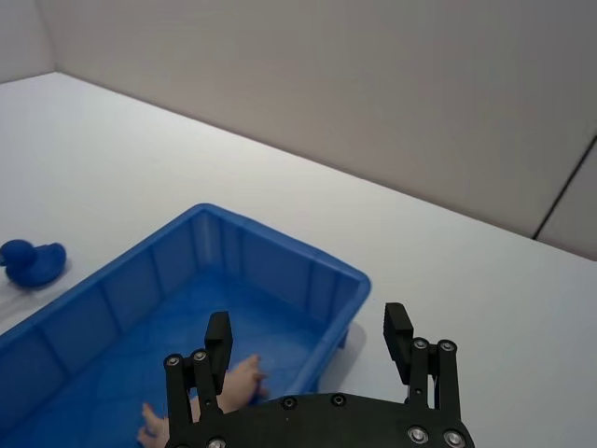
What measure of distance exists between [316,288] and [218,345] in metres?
0.163

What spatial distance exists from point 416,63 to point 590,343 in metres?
0.334

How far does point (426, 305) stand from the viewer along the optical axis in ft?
1.167

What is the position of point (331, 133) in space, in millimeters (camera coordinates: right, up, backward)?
(51, 130, -529)

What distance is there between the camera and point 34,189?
466mm

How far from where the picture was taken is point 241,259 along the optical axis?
0.348 meters

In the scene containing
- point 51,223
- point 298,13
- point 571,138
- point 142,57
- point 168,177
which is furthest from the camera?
point 142,57

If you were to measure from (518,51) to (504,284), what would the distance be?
0.237m

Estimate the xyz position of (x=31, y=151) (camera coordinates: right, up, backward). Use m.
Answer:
(-0.390, 0.107, -0.535)

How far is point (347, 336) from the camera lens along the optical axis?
325 millimetres

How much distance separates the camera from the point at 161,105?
683mm

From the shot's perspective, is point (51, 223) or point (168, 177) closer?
point (51, 223)

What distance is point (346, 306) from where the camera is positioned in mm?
259

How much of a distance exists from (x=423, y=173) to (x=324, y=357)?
0.334m

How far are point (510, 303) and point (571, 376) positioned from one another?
0.254 feet

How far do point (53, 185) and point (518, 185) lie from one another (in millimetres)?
580

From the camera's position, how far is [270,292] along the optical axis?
0.350 metres

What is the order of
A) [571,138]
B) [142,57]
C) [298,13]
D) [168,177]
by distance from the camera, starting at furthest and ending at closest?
[142,57]
[168,177]
[298,13]
[571,138]

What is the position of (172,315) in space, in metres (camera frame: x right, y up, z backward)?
(-0.110, -0.081, -0.326)

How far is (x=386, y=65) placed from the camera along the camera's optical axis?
0.441 metres

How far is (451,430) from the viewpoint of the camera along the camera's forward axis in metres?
0.102

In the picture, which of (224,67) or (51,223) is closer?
(51,223)

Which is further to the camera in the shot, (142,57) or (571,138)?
(142,57)
